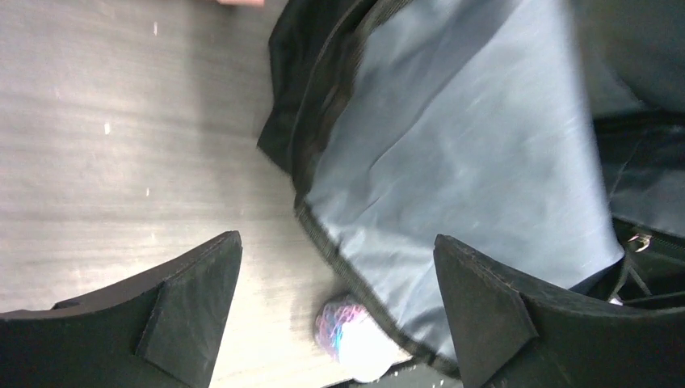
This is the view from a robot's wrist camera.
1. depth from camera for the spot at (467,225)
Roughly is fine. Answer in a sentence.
It's roughly 0.21 meters from the lens.
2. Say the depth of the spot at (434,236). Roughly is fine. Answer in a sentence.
It's roughly 0.21 meters from the lens.
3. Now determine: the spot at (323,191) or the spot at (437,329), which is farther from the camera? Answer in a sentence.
The spot at (437,329) is the farther one.
